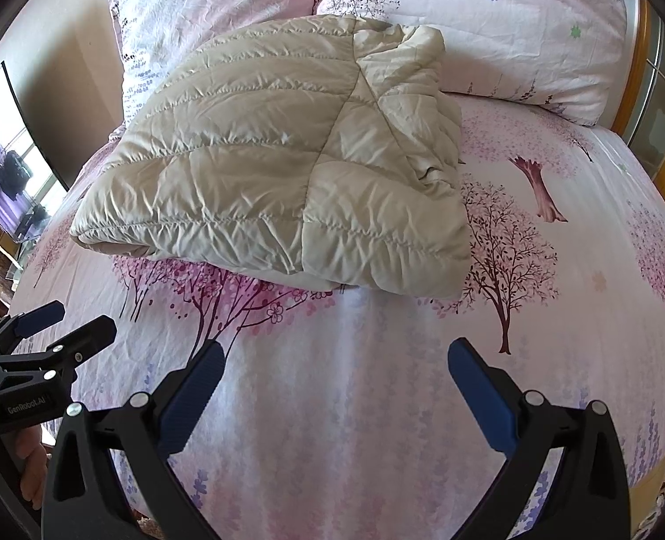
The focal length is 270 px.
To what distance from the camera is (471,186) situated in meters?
0.21

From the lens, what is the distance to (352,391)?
0.14 metres

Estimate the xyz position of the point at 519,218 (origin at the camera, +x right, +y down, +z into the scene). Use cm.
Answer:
(15.5, -4.3, 18.5)

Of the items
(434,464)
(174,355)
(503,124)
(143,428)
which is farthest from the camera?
(503,124)

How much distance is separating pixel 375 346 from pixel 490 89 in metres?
0.39

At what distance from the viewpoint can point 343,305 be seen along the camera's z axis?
0.17m

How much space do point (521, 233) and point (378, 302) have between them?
13.2 centimetres

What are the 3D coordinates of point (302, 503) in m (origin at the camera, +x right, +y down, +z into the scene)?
(-0.017, 0.127, 0.107)

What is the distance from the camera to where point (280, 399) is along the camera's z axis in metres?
0.14

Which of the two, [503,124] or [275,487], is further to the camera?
[503,124]

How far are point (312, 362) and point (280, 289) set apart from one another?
53 mm

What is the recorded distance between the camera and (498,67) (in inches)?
9.70

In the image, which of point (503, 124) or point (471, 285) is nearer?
point (471, 285)

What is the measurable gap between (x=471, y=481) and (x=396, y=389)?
0.07 m

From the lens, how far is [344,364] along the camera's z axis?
14.8 centimetres

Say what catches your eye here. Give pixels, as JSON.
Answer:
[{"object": "jacket", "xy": [271, 169]}]

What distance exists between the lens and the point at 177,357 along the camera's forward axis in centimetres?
15.8

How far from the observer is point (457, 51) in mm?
253
